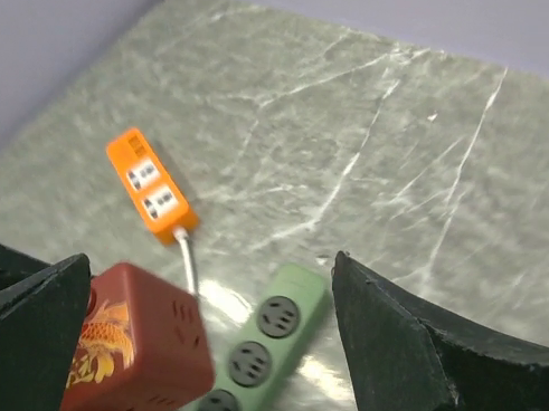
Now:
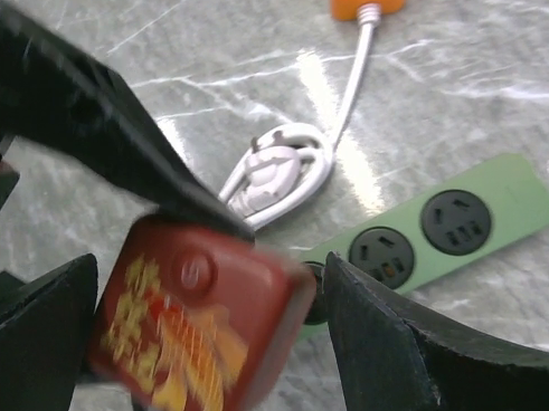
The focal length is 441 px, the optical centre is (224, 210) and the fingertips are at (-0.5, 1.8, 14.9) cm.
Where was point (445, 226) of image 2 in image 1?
[273, 322]
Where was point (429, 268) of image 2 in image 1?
[278, 353]
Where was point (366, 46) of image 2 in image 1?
[187, 250]
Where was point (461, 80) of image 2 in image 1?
[249, 243]
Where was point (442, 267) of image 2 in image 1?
[285, 348]
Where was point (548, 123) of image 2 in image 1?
[304, 241]
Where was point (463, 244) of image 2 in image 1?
[288, 326]
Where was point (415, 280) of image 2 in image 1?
[274, 365]
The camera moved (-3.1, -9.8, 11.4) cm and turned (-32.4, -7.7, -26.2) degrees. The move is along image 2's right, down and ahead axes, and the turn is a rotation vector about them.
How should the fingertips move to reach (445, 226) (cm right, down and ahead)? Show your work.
In image 1: (273, 322)
Lens distortion: small
With the camera's turn undone = (273, 322) rotated by (32.4, 7.7, 26.2) degrees = (336, 99)
Parallax in y = 99 − 226 = -127 px
Pixels from centre = 99 − 210 = -111 px
Depth = (focal length × move down − pixels from centre × move ahead) / parallax = (441 × (-9.8) − (-111) × 11.4) / (-127) = (-4321.8 − (-1265.4)) / (-127) = -3056.4 / (-127) = 24.1 cm
Right of the camera ≈ 12.3 cm
Down from the camera ≈ 0.8 cm
From the fingertips = (right, down, depth) − fingertips = (12.3, 0.8, 24.1) − (-0.5, 1.8, 14.9) = (12.8, -1.0, 9.2) cm
Between the fingers? no
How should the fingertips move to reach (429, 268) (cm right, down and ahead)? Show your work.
In image 1: (278, 353)
Lens distortion: small
With the camera's turn undone = (278, 353) rotated by (32.4, 7.7, 26.2) degrees = (325, 128)
Parallax in y = 128 − 268 = -140 px
Pixels from centre = 128 − 210 = -82 px
Depth = (focal length × move down − pixels from centre × move ahead) / parallax = (441 × (-9.8) − (-82) × 11.4) / (-140) = (-4321.8 − (-934.8)) / (-140) = -3387 / (-140) = 24.2 cm
Right of the camera = (x − centre x) × depth / focal length = (429 − 224) × 24.2 / 441 = 11.2 cm
Down from the camera = (y − centre y) × depth / focal length = (268 − 210) × 24.2 / 441 = 3.2 cm
From the fingertips = (right, down, depth) − fingertips = (11.2, 3.2, 24.2) − (-0.5, 1.8, 14.9) = (11.7, 1.4, 9.3) cm
Between the fingers? no
